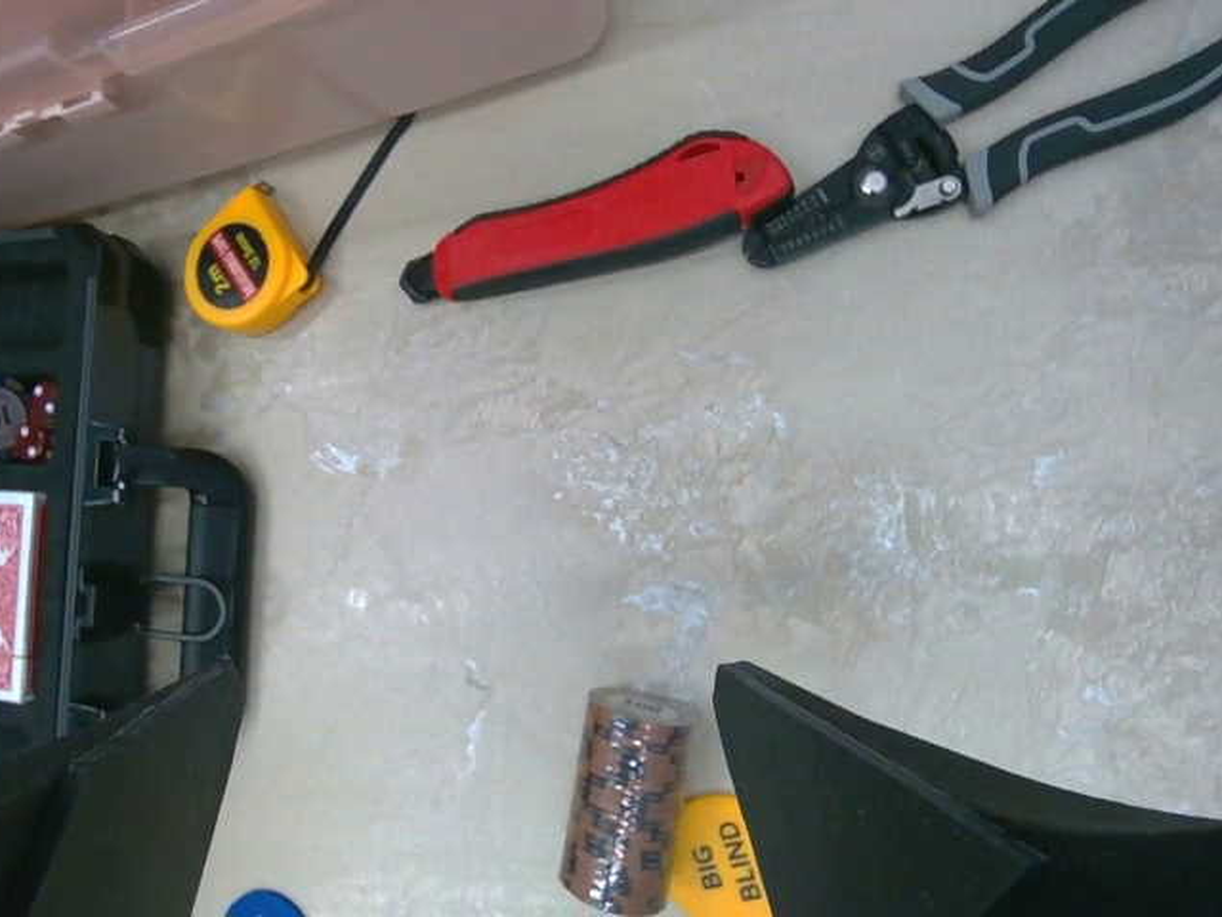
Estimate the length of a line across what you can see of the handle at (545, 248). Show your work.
Actual span ≈ 15.6 cm
Opposite edges: (411, 299), (777, 161)
Span in pixels = √((777 − 411)² + (299 − 161)²) = 391 px
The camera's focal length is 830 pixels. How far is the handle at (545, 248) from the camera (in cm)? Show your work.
Distance from the camera = focal length × actual span ÷ span in pixels = 830 × 15.6 ÷ 391 = 33.1 cm
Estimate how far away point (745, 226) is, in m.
0.310
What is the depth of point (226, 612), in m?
0.369
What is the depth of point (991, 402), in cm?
28.7
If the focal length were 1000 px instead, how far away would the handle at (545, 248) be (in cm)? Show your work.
Distance from the camera = focal length × actual span ÷ span in pixels = 1000 × 15.6 ÷ 391 = 39.9 cm
